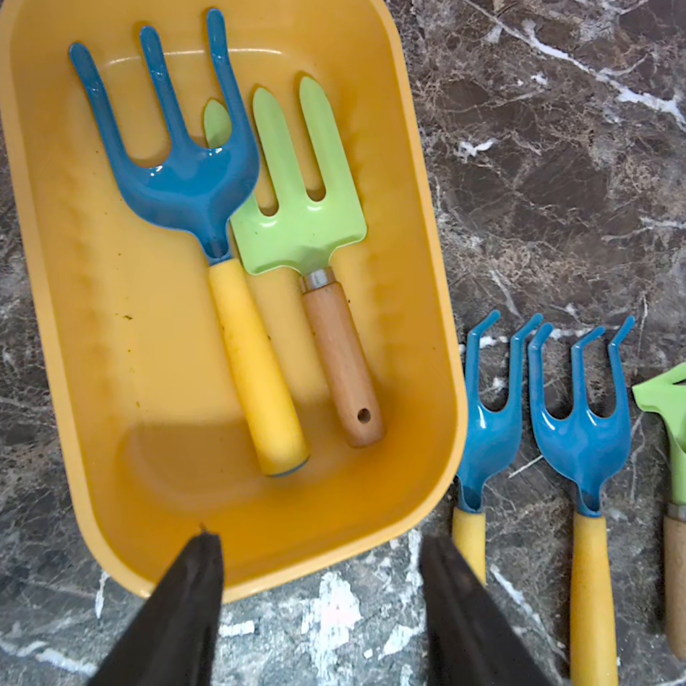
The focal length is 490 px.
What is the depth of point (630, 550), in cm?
32.7
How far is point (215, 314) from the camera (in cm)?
25.1
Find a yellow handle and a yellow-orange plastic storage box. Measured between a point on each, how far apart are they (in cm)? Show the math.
Yellow handle: at (258, 365), depth ≈ 23.7 cm
Yellow-orange plastic storage box: at (121, 336), depth ≈ 23.7 cm
Difference in the image plane ≈ 6.8 cm
Depth difference = 23.7 − 23.7 = 0.0 cm
Distance = √(difference in the image plane² + depth difference²) = √(6.8² + 0.0²) = 6.8 cm
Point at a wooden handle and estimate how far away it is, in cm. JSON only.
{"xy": [342, 355], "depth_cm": 24.8}
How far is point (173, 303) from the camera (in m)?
0.25
